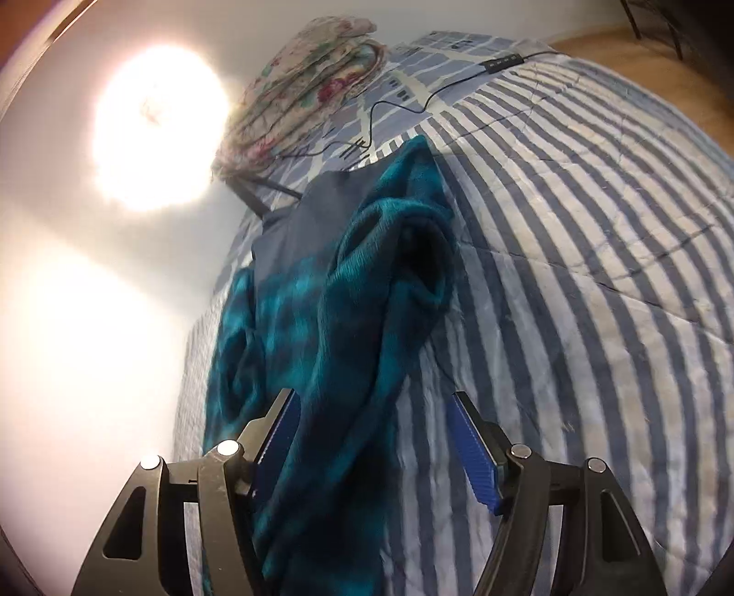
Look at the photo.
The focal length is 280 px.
Point (376, 376) lies at roughly 18.6 centimetres from the camera.
The depth of the striped bedspread at (573, 229) is 14.6 centimetres.
Between the folded floral quilt at (302, 77) and point (465, 319), the lens is nearest to point (465, 319).
Between point (401, 170) and point (475, 225), the greater distance from the camera belongs to point (401, 170).
Of point (455, 214) and point (563, 396), the camera is closer to point (563, 396).
In camera coordinates, point (586, 370) has a depth of 11.5 centimetres.
Point (401, 170) and the folded floral quilt at (302, 77) sit about 77.6 centimetres from each other.
In the real scene, the striped bedspread at (573, 229) and point (376, 376) are separated by 17.2 centimetres, point to point.
